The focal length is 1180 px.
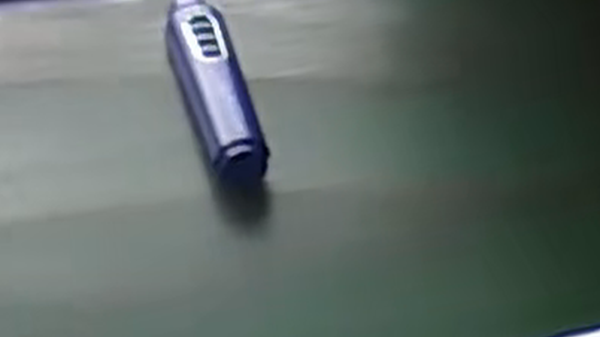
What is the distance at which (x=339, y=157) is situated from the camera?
75.7 cm

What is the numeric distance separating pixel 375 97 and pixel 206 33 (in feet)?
0.431

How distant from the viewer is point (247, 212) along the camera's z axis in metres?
0.643

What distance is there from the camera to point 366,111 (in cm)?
76.4

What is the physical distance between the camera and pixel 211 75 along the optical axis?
0.675m

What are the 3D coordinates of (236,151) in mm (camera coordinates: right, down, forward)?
(-34, -9, 628)

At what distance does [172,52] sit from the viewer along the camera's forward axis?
0.713 metres

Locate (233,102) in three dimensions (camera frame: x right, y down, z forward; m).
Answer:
(-0.037, -0.037, 0.657)

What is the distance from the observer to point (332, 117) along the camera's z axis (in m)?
0.754

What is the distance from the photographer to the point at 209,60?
679 mm

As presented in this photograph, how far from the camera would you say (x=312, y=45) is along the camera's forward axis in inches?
29.94

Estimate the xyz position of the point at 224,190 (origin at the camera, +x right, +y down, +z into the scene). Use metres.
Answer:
(-0.041, 0.012, 0.641)

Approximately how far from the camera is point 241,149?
626 mm
